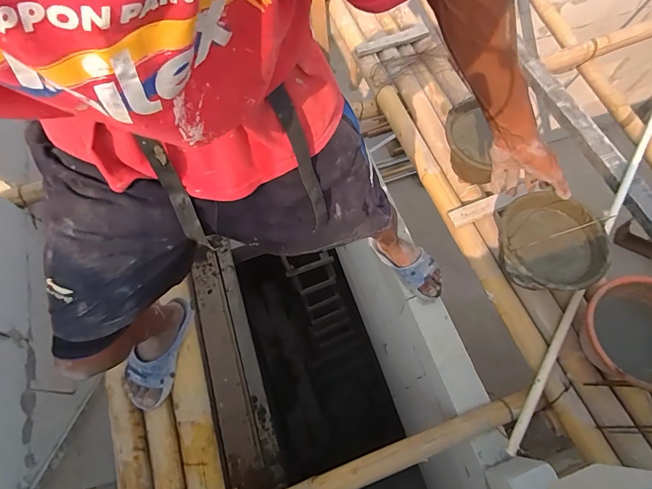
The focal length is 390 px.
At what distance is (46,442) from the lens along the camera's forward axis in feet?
3.598

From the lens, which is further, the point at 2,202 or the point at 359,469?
the point at 2,202

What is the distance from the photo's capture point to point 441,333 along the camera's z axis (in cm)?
110.2

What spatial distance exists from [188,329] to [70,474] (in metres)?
0.593

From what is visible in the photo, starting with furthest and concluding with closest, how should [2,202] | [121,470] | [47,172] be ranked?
[2,202], [121,470], [47,172]

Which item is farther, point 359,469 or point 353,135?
point 359,469

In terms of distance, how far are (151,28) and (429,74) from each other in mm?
1295

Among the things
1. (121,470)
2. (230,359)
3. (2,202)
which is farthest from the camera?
(230,359)

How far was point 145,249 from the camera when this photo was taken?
0.547 metres

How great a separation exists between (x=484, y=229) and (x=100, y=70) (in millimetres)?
1049

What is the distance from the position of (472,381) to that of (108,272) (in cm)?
90.3

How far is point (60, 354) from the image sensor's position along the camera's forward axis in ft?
1.826

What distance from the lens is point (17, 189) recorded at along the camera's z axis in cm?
130.5

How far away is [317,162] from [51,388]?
44.75 inches

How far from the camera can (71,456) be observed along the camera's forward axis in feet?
3.896

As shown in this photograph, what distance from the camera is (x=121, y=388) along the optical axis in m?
0.978

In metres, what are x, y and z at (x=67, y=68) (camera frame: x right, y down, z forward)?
(-0.137, -0.094, 0.213)

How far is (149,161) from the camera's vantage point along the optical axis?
0.442 meters

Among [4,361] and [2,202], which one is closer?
[4,361]

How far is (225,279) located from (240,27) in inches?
99.83

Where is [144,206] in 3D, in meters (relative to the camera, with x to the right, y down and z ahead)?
(-0.227, -0.049, 0.502)

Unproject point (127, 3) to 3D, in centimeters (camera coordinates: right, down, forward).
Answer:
(-9.6, -11.8, 19.3)

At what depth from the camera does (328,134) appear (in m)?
0.544
